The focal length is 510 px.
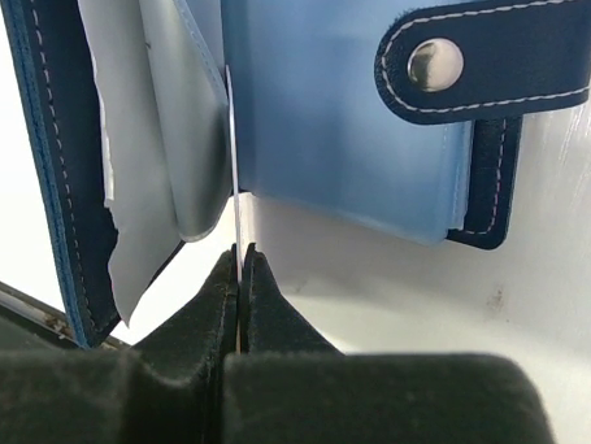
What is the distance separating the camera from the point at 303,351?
0.259ft

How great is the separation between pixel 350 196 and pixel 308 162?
14 mm

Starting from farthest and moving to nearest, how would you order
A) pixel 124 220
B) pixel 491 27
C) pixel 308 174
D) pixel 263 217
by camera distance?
pixel 263 217
pixel 308 174
pixel 124 220
pixel 491 27

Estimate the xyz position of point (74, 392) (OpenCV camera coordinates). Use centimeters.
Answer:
(-1.4, 1.1, 3.2)

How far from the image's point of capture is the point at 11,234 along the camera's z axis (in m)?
0.255

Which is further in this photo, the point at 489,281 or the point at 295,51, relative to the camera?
the point at 489,281

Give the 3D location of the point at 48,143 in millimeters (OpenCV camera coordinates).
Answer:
(-47, -15, 94)

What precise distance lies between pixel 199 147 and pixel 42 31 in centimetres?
4.3

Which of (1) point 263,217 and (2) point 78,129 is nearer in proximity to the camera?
(2) point 78,129

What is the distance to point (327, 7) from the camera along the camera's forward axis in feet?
0.362

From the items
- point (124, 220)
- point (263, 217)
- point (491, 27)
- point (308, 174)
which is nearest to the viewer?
point (491, 27)

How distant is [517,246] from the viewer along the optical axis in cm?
13.2

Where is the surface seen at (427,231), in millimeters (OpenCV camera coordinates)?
(31, 2, 122)

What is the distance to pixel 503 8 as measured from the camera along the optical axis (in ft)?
0.285

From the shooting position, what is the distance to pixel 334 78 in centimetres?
11.7

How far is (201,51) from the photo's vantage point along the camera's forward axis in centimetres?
10.6

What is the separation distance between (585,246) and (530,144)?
0.091 feet

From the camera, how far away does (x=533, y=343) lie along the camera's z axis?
14.2cm

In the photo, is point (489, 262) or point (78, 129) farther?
point (489, 262)

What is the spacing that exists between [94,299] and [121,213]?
0.89 inches

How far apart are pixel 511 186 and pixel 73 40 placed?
9.4 cm

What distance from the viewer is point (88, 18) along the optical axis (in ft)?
0.282

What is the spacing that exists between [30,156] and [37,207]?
0.027 m
